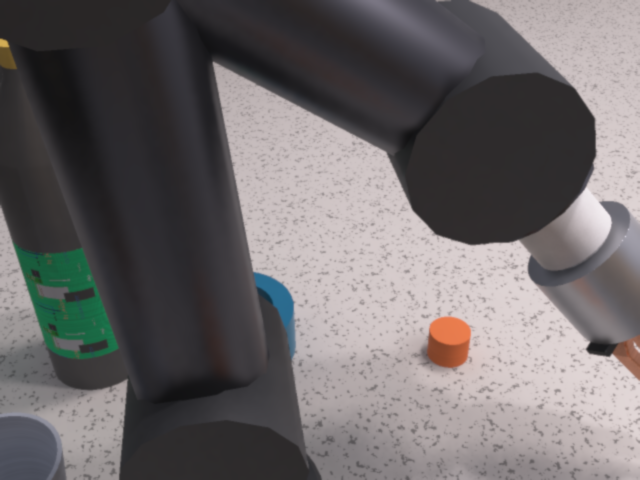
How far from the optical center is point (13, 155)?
527 millimetres

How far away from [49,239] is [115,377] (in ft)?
0.528

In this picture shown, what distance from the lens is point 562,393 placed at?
65.2cm

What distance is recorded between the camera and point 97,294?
60.9cm

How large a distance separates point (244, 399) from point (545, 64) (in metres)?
0.249

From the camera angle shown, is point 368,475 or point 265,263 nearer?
point 368,475

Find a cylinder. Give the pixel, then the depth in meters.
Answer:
(448, 342), 0.664 meters

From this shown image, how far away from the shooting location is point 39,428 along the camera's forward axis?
1.668ft

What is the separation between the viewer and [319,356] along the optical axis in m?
0.694

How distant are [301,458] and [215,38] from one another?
0.783 feet

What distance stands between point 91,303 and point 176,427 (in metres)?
0.251

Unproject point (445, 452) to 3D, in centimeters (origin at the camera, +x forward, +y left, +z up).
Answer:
(60.3, -10.3, -17.4)

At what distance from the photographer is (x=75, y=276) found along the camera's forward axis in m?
0.590

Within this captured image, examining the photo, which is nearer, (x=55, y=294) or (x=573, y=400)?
(x=55, y=294)

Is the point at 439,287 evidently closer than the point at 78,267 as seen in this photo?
No

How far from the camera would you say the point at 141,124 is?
307mm

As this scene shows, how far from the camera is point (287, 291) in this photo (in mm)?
698

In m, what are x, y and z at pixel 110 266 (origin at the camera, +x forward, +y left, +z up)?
(0.353, 0.101, -0.013)
